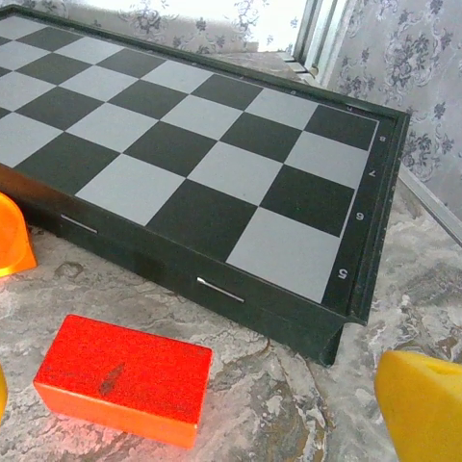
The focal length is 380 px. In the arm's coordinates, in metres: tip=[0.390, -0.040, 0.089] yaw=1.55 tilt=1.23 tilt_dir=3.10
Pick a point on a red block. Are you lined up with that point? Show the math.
Red block: pixel (123, 375)
Spot straight below the gripper: (184, 431)
Error right in the picture: about -0.022 m
Error up in the picture: about 0.018 m
Picture right, in the arm's axes = (cos(yaw), sin(yaw)) = (cos(1.55), sin(1.55)) = (0.021, 1.000)
Picture up, in the arm's axes = (-sin(yaw), cos(yaw)) = (-1.000, 0.021)
Move = error right * picture right + error up * picture up = -0.022 * (0.021, 1.000) + 0.018 * (-1.000, 0.021) = (-0.018, -0.022) m
Goal = tip + move = (0.390, -0.040) + (-0.018, -0.022) = (0.372, -0.062) m
Length of the move = sqrt((-0.018)^2 + (-0.022)^2) = 0.028 m
Lined up (within 0.02 m)? 0.028 >= 0.02, so no
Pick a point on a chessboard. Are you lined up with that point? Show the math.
Chessboard: pixel (166, 144)
Spot straight below the gripper: (184, 431)
Error right in the picture: about -0.010 m
Error up in the picture: about 0.145 m
Picture right, in the arm's axes = (cos(yaw), sin(yaw)) = (cos(1.55), sin(1.55)) = (0.021, 1.000)
Picture up, in the arm's axes = (-sin(yaw), cos(yaw)) = (-1.000, 0.021)
Move = error right * picture right + error up * picture up = -0.010 * (0.021, 1.000) + 0.145 * (-1.000, 0.021) = (-0.145, -0.007) m
Goal = tip + move = (0.390, -0.040) + (-0.145, -0.007) = (0.245, -0.047) m
Length of the move = sqrt((-0.145)^2 + (-0.007)^2) = 0.145 m
Lined up (within 0.02 m)? 0.145 >= 0.02, so no
